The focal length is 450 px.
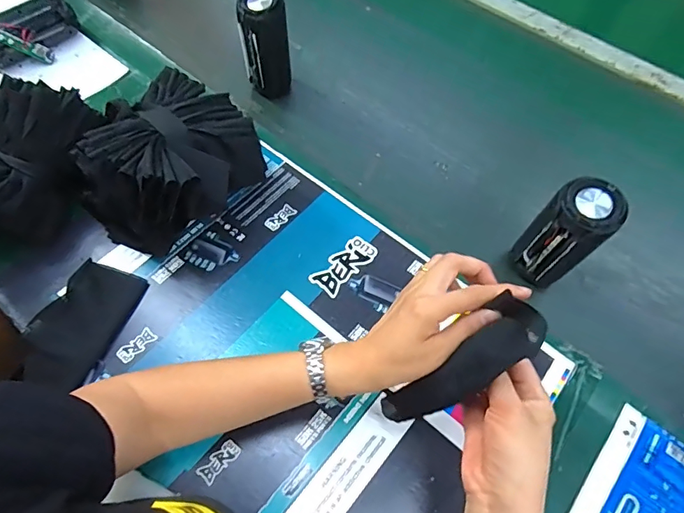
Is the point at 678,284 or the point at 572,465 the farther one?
the point at 678,284

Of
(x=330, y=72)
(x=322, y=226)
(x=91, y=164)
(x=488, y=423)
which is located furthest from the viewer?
(x=330, y=72)

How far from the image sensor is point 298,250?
54.6cm

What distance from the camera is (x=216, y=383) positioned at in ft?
1.239

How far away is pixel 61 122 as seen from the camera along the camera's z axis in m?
0.485

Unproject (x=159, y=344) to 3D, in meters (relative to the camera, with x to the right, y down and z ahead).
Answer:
(-0.198, 0.095, 0.476)

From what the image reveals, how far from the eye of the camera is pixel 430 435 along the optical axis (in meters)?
0.453

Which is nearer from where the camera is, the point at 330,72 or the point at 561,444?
the point at 561,444

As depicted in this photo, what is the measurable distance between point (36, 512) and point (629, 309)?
595 mm

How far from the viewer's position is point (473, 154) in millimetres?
659

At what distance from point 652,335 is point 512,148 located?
29.4cm

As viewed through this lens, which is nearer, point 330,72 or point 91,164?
point 91,164

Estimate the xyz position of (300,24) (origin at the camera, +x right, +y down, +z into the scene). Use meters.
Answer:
(-0.072, -0.397, 0.768)

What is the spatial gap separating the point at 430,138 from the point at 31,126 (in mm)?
508

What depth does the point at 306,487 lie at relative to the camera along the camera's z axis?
421 mm

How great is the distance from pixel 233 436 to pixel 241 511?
65 mm

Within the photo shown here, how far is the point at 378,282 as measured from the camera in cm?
53.5

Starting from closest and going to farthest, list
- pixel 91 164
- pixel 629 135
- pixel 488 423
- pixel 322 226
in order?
pixel 488 423
pixel 91 164
pixel 322 226
pixel 629 135

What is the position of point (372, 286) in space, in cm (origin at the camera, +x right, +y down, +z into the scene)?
(3.4, 3.5, 53.2)

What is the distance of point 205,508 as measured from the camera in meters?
0.272

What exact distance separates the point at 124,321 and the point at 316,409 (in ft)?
0.755

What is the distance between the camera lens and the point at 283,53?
2.042 ft

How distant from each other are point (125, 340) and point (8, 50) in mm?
476
